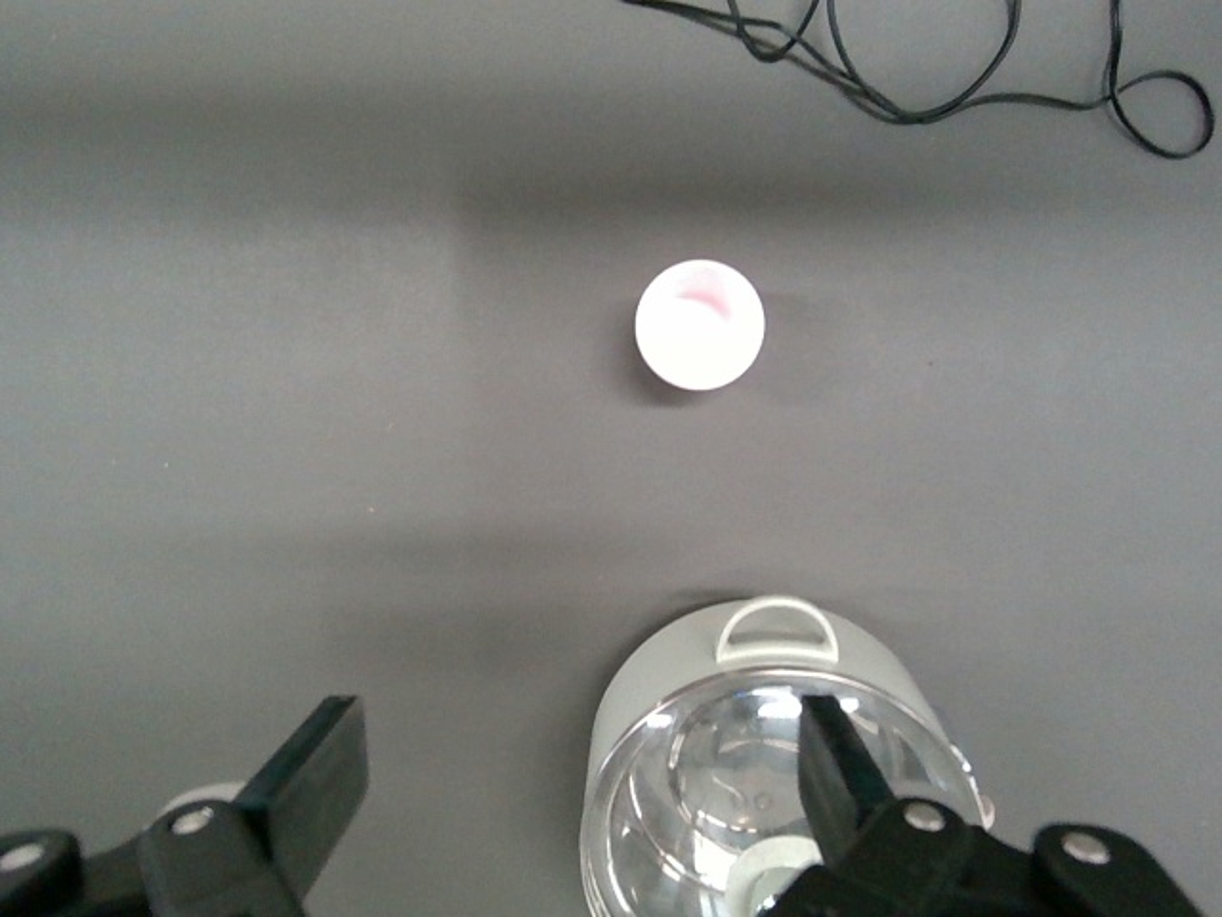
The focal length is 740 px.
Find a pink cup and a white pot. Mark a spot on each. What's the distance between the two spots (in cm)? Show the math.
Pink cup: at (701, 321), depth ≈ 52.3 cm
White pot: at (764, 767), depth ≈ 54.9 cm
Difference in the image plane ≈ 33.0 cm
Depth difference = 54.9 - 52.3 = 2.6 cm
Straight-line distance = √(difference in the image plane² + depth difference²) = √(33.0² + 2.6²) = 33.1 cm
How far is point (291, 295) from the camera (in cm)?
54.2
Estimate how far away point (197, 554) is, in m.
0.574
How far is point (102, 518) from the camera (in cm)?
57.5
